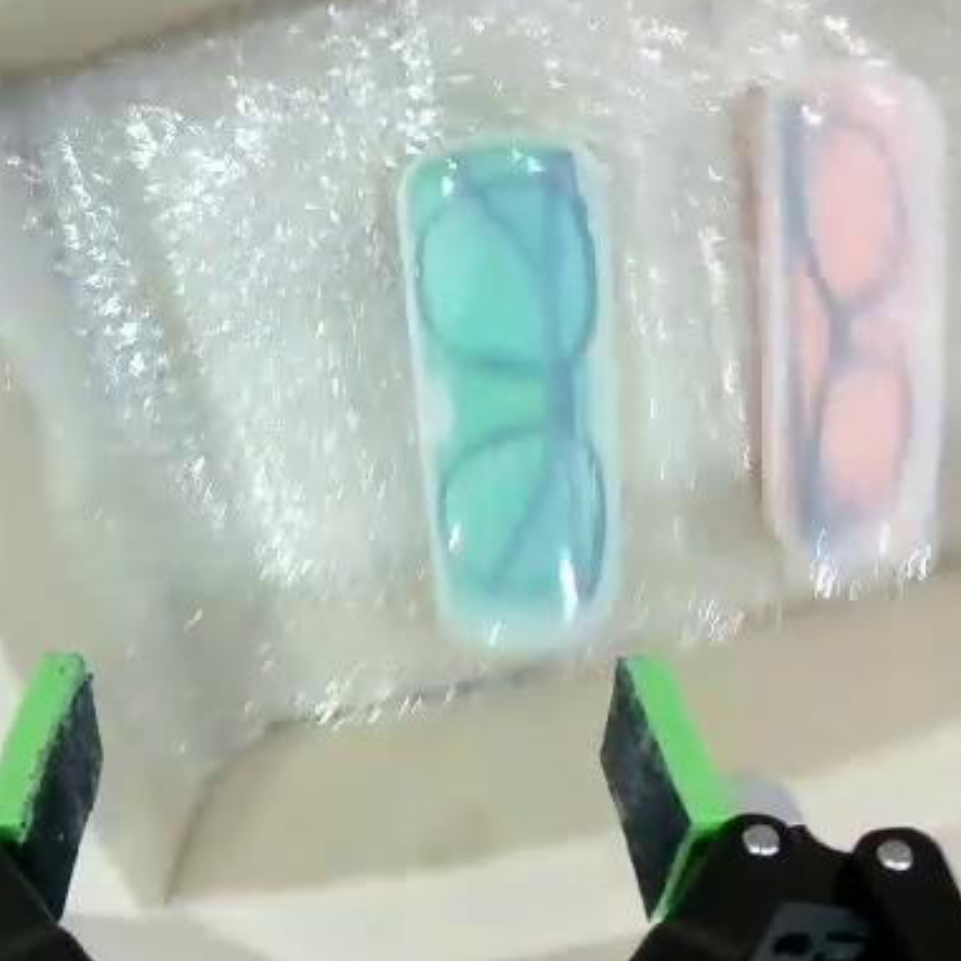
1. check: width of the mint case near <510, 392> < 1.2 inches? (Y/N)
N.
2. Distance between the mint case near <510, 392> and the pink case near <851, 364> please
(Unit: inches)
~4.3 inches.
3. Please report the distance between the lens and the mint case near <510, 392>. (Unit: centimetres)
~25.8 centimetres.
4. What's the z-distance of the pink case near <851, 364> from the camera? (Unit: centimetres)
~25.6 centimetres.
